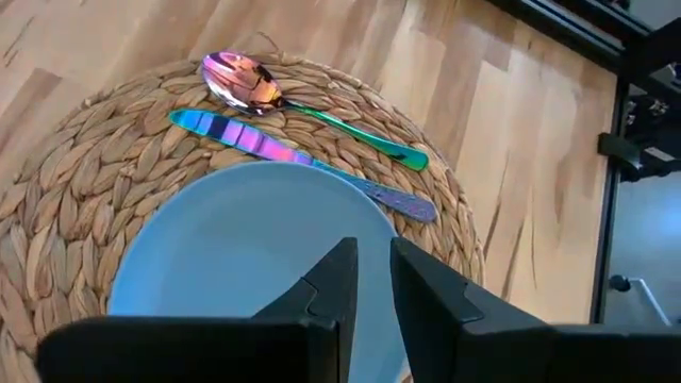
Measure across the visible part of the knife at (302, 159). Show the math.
Physical size ≈ 22.6 cm
Edge pixels: (176, 110), (435, 212)
Size in pixels = √((435 - 176)² + (212 - 110)²) = 278 px
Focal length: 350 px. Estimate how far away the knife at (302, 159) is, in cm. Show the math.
Distance from the camera = focal length × physical size / size in pixels = 350 × 22.6 / 278 = 28.5 cm
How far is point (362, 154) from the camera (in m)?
0.30
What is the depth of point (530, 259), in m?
0.34
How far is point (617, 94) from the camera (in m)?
0.42
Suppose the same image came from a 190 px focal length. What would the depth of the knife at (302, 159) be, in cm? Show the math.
Distance from the camera = focal length × physical size / size in pixels = 190 × 22.6 / 278 = 15.4 cm
